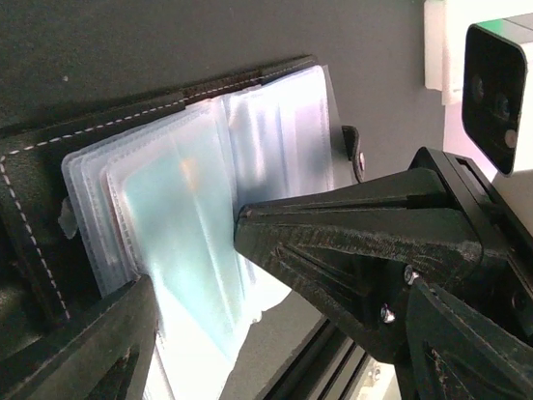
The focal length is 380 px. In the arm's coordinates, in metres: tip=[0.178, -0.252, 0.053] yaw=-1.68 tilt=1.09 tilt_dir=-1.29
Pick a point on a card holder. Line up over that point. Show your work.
Card holder: at (20, 162)
Spot straight below the gripper: (185, 277)
Error right in the image ≈ -0.037 m
Error up in the image ≈ 0.036 m
Image right, in the arm's axes = (cos(yaw), sin(yaw)) = (cos(-1.68), sin(-1.68)) = (-0.109, -0.994)
Image up, in the arm's axes = (-sin(yaw), cos(yaw)) = (0.994, -0.109)
Move = error right * image right + error up * image up = -0.037 * (-0.109, -0.994) + 0.036 * (0.994, -0.109) = (0.040, 0.033) m
Goal = tip + move = (0.178, -0.252) + (0.040, 0.033) = (0.218, -0.219) m
Distance to move = sqrt(0.040^2 + 0.033^2) = 0.052 m
Lined up before moving (within 0.02 m)? 0.052 >= 0.02, so no
